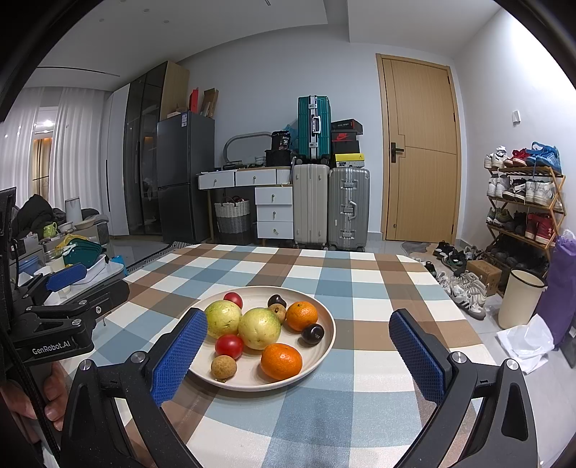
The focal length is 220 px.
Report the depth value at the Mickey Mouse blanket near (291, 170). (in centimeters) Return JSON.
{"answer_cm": null}
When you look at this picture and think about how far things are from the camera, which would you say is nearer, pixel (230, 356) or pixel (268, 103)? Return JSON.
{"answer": "pixel (230, 356)"}
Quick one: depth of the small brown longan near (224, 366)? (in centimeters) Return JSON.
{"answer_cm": 18}
